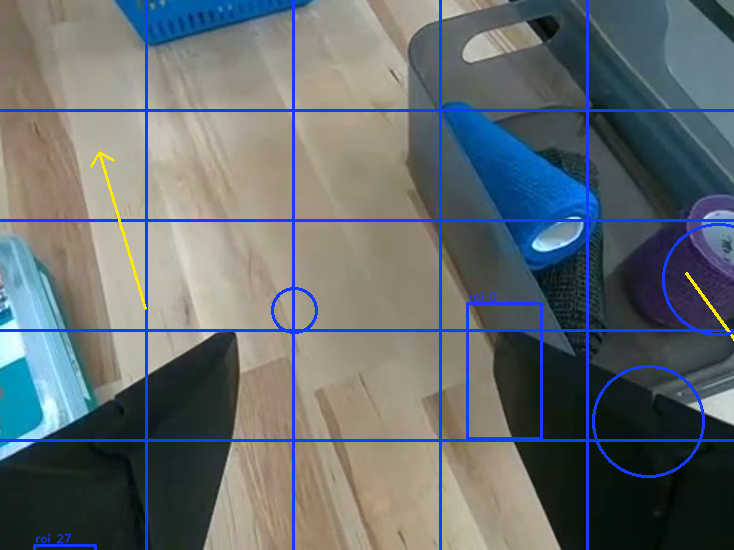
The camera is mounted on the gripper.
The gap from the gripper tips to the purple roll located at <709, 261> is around 19 cm.
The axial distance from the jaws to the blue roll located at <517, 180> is 13 cm.
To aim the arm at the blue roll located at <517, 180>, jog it 7 cm right and 1 cm up.
